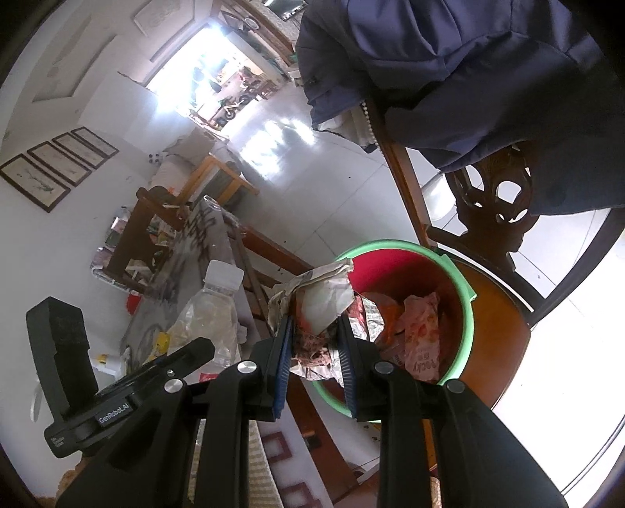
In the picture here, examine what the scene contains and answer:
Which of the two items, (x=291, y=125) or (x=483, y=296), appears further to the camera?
(x=291, y=125)

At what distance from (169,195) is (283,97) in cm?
267.7

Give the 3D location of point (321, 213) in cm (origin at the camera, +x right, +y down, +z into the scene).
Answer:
(5.4, -31.3, 151.1)

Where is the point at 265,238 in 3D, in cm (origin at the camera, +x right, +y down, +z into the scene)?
(-18.1, -9.4, 91.1)

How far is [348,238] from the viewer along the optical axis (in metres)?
1.294

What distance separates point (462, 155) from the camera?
222 millimetres

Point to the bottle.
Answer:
(211, 312)

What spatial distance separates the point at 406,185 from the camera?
406 mm

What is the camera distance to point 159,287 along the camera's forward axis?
673 millimetres

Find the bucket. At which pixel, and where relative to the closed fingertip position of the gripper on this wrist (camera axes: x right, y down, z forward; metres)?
[464, 296], offset (0.181, 0.004, 0.115)

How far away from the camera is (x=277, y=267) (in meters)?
1.513

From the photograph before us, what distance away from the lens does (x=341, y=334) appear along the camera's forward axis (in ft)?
0.346

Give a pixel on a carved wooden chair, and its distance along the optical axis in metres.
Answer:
[495,312], 0.399 metres

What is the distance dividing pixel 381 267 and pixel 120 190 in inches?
100.60

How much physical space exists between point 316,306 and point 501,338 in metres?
0.485

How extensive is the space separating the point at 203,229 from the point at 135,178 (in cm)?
254.4

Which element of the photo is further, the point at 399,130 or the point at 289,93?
the point at 289,93

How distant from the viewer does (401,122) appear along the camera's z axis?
248 mm

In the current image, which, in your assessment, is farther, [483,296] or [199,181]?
[199,181]

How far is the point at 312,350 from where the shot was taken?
0.382 feet
